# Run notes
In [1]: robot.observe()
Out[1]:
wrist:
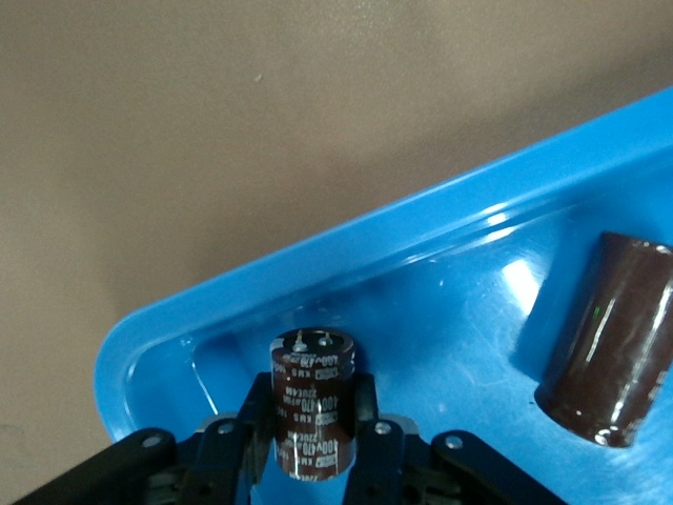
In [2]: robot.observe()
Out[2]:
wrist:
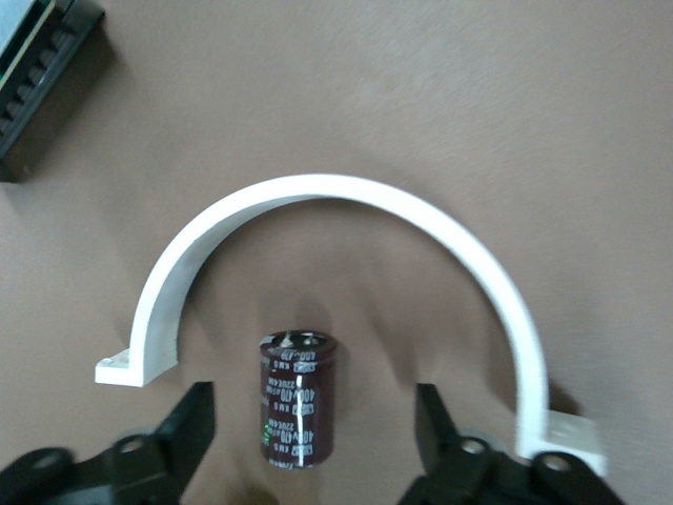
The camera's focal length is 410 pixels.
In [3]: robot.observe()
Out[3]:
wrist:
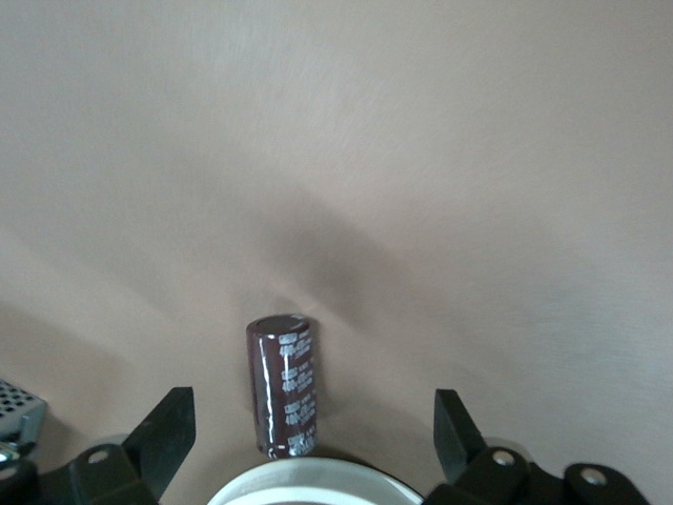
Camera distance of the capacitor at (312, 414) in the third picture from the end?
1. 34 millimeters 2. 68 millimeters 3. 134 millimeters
3
